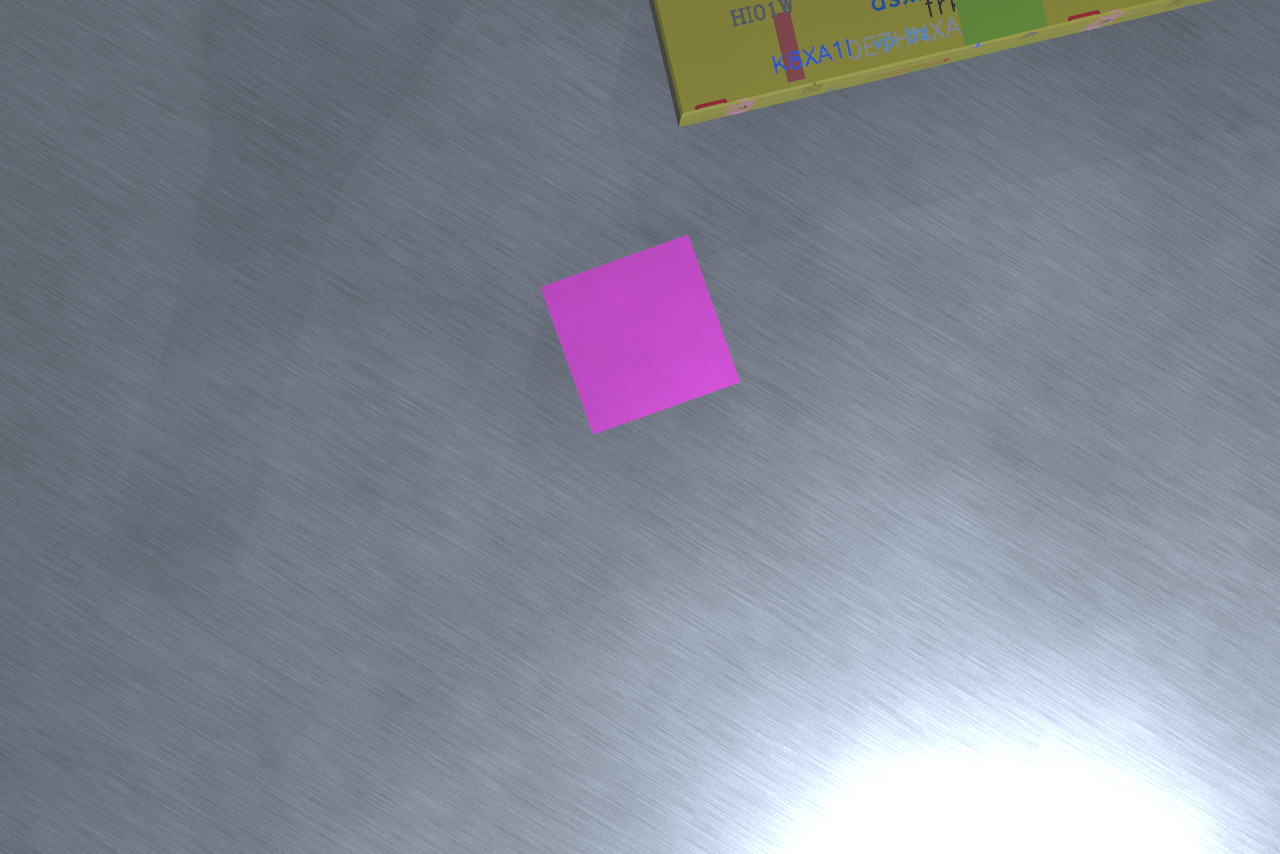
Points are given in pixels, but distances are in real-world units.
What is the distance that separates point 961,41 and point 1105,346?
10.0 cm

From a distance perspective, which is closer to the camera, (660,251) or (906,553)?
(660,251)

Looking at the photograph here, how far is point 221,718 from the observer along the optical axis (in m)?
0.65

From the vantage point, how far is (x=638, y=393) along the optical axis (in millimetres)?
606

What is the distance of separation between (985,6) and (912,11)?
2.0cm

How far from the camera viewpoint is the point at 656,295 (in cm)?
60.5

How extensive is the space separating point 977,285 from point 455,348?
0.489 feet

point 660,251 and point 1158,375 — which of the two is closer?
point 660,251

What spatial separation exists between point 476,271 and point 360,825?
0.16 metres

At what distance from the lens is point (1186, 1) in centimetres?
62.5

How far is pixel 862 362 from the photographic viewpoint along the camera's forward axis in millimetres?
647

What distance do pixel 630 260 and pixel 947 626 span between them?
14.3 centimetres

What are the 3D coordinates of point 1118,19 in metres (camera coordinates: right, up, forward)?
(0.132, 0.113, 0.631)

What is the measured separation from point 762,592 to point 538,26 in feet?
0.56

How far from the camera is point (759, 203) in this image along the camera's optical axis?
2.117 ft

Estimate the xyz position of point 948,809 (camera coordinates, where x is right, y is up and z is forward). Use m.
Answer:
(0.088, -0.109, 0.653)

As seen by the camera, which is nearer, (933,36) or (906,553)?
(933,36)

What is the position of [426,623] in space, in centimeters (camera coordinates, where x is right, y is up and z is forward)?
(-6.1, -5.6, 65.0)

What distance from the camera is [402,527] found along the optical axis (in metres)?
0.65

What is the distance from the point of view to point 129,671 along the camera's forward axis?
65.1cm

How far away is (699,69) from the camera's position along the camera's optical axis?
0.61 m
